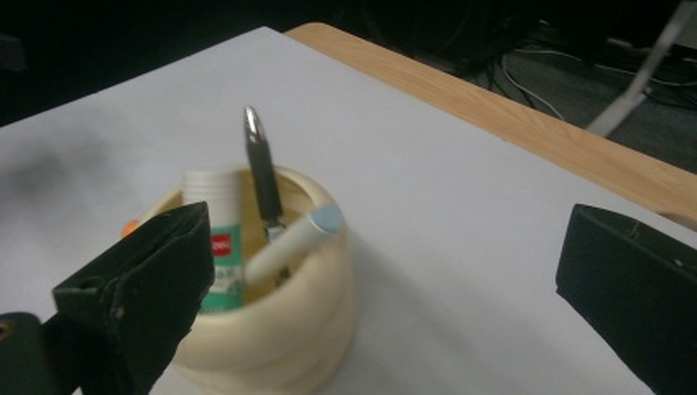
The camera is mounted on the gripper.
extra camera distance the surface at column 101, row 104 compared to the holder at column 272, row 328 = 28 centimeters
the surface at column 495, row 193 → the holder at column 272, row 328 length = 23 centimeters
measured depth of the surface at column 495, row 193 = 29 centimeters
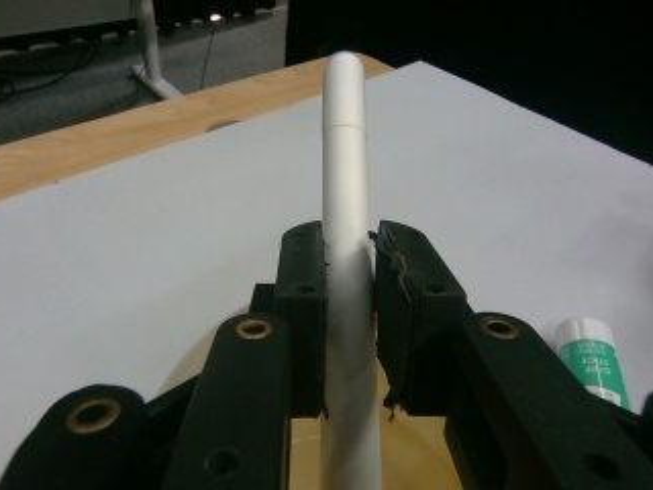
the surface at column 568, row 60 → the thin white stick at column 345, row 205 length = 80 centimeters
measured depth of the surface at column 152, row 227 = 26 centimeters
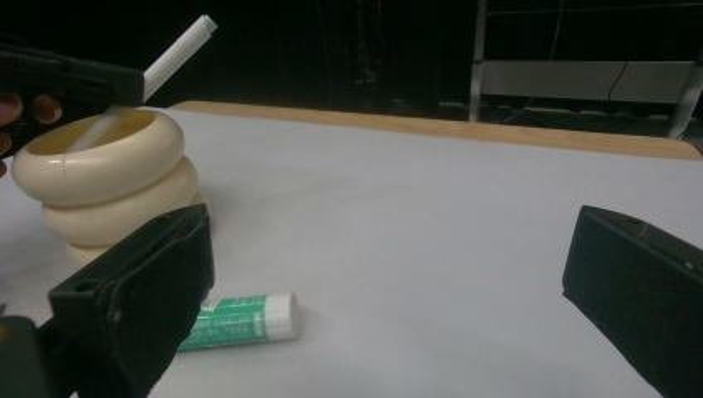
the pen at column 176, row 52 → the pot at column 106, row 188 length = 10 centimeters
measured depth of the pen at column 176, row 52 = 25 centimeters
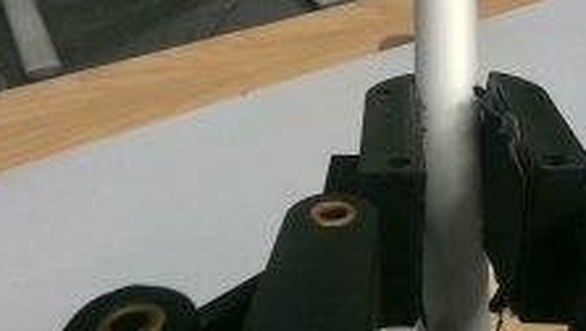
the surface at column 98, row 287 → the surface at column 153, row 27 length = 137 centimeters
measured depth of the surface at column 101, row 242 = 30 centimeters
